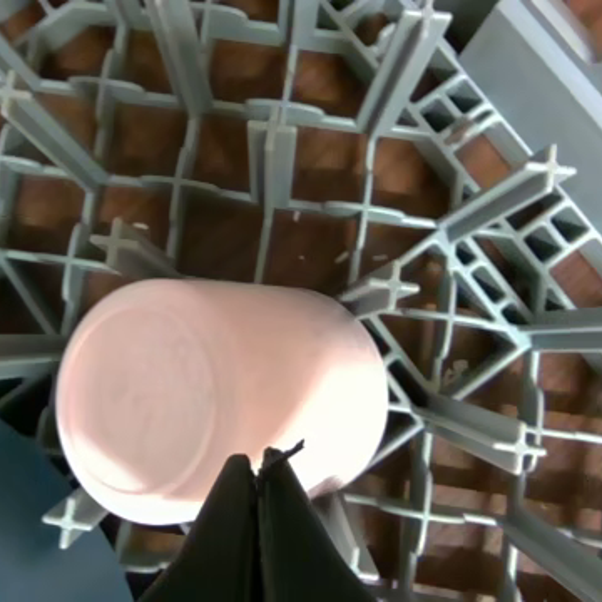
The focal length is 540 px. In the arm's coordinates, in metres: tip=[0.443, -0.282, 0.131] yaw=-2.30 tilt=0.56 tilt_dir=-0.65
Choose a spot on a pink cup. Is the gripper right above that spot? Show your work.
Pink cup: at (218, 368)
Spot straight below the gripper: (259, 424)
Gap right in the picture ≈ -0.006 m
Gap up in the picture ≈ 0.023 m
Picture right, in the arm's axes = (cos(yaw), sin(yaw)) = (cos(-2.30), sin(-2.30)) = (-0.666, -0.746)
Picture up, in the arm's axes = (-sin(yaw), cos(yaw)) = (0.746, -0.666)
Move = gap right × picture right + gap up × picture up = -0.006 × (-0.666, -0.746) + 0.023 × (0.746, -0.666) = (0.021, -0.011) m
Target = tip + move = (0.443, -0.282) + (0.021, -0.011) = (0.464, -0.293) m
Distance to move = √(0.021² + (-0.011)²) = 0.024 m
Lined up (within 0.02 m)? 0.024 ≥ 0.02, so no
